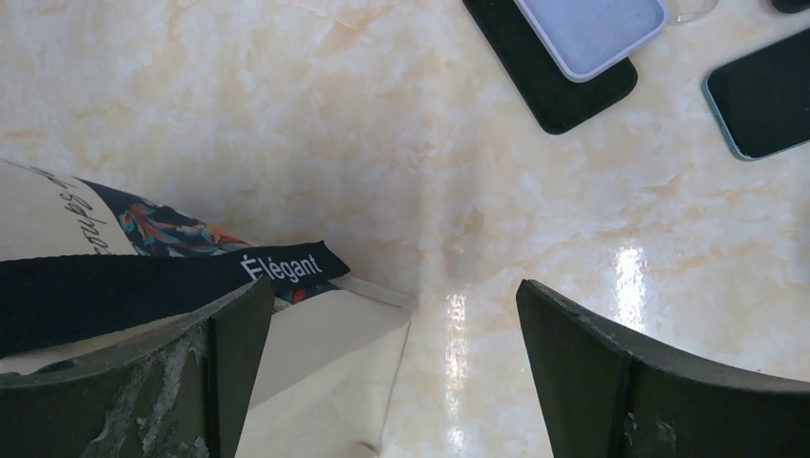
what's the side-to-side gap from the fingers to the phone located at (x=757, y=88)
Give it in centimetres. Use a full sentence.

The left-right offset of the phone located at (x=757, y=88) with respect to the end effector is 24.8cm to the right.

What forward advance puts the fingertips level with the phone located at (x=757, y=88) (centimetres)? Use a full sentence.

Depth-wise, along the approach, the phone located at (x=757, y=88) lies in front of the fingers by 17.6cm.

